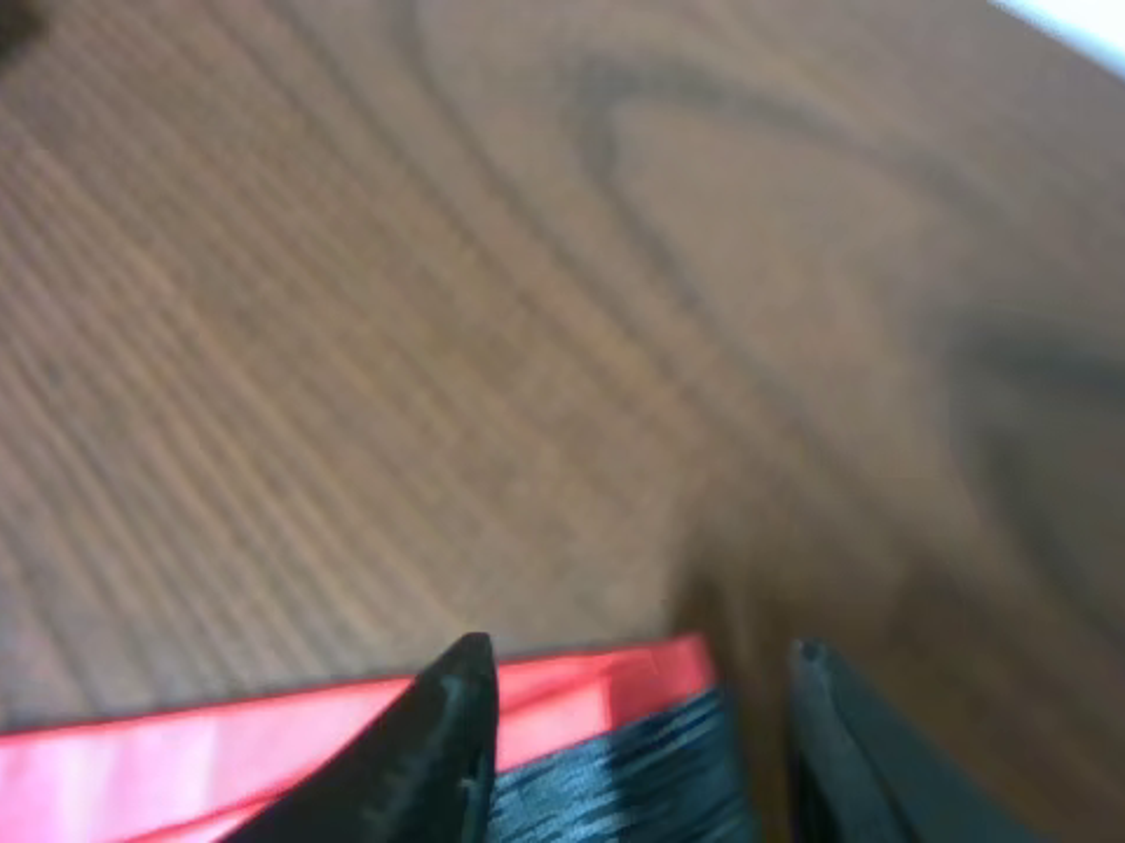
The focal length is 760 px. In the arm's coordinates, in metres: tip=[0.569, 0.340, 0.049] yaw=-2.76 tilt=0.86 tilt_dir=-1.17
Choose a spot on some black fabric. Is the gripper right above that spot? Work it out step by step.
Black fabric: pixel (641, 785)
Where the gripper would land: (646, 719)
Offset right in the picture ≈ -0.001 m
Offset up in the picture ≈ -0.011 m
Picture right, in the arm's axes = (cos(yaw), sin(yaw)) = (cos(-2.76), sin(-2.76)) = (-0.928, -0.372)
Picture up, in the arm's axes = (-sin(yaw), cos(yaw)) = (0.372, -0.928)
Move = offset right × picture right + offset up × picture up = -0.001 × (-0.928, -0.372) + (-0.011) × (0.372, -0.928) = (-0.003, 0.011) m
Target = tip + move = (0.569, 0.340) + (-0.003, 0.011) = (0.566, 0.351) m
Distance to move = √((-0.003)² + 0.011²) = 0.011 m
Lined up (within 0.02 m)? 0.011 < 0.02, so yes
